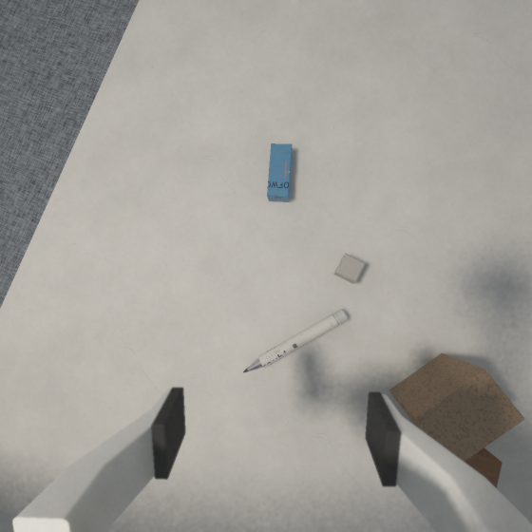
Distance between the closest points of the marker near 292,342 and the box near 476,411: 3 inches
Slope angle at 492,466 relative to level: 0 deg
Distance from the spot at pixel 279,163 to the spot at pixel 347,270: 5 inches
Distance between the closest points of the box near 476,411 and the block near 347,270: 4 inches
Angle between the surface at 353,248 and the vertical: 90 deg
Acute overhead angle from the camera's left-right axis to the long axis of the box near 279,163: 86 deg
